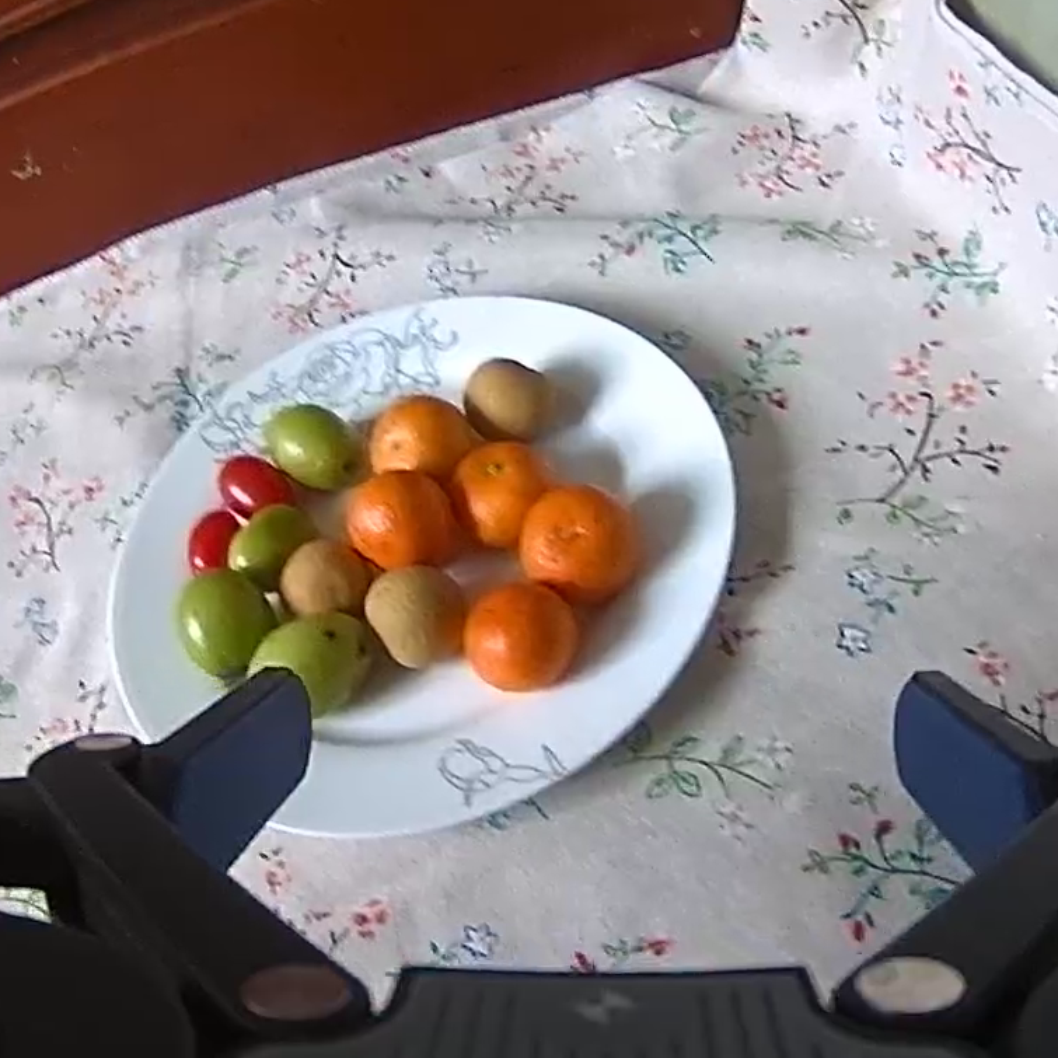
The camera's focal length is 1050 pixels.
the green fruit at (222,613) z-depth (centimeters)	28.8
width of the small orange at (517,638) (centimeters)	3.1
